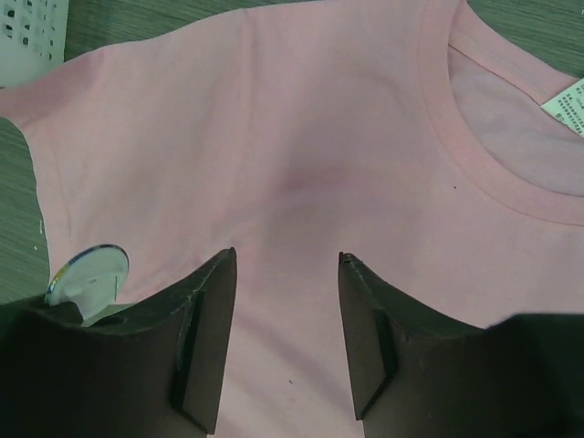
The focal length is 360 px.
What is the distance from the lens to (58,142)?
267mm

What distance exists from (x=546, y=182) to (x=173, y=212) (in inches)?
9.46

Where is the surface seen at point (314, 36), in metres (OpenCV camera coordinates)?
(0.014, -0.118, 0.231)

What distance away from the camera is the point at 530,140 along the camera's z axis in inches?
8.31

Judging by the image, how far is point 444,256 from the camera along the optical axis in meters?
0.22

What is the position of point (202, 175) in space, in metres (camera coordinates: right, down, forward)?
(-0.064, -0.030, 0.249)

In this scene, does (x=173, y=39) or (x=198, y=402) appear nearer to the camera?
(x=198, y=402)

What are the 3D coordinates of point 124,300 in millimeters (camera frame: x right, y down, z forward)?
(-125, 61, 262)

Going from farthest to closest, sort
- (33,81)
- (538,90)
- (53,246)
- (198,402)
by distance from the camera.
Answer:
(53,246) → (33,81) → (538,90) → (198,402)

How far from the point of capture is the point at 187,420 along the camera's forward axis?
8.4 cm

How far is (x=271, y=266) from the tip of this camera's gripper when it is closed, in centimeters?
9.6

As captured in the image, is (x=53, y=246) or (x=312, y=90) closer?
(x=312, y=90)

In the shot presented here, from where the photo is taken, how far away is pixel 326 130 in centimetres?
23.2

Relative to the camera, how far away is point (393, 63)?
0.22 metres

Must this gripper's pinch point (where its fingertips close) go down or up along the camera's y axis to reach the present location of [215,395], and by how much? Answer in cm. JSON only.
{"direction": "down", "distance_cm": 3.8}

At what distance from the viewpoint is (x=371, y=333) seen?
0.09 meters

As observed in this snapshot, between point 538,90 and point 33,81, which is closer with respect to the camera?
point 538,90

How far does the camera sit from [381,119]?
22.5cm

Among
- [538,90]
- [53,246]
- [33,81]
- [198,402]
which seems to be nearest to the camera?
[198,402]

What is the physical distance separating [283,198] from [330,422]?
0.511 feet

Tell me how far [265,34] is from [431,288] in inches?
7.83

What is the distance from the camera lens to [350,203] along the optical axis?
23.2 centimetres

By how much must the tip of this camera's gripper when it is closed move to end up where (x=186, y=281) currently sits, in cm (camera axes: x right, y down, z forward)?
(-3.0, 0.1, -4.1)

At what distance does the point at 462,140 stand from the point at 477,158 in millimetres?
15

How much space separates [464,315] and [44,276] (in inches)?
12.14

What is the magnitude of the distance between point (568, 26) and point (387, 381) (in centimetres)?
24.5

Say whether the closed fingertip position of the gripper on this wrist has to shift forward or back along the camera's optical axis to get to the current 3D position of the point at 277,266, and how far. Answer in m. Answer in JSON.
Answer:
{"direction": "forward", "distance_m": 0.094}
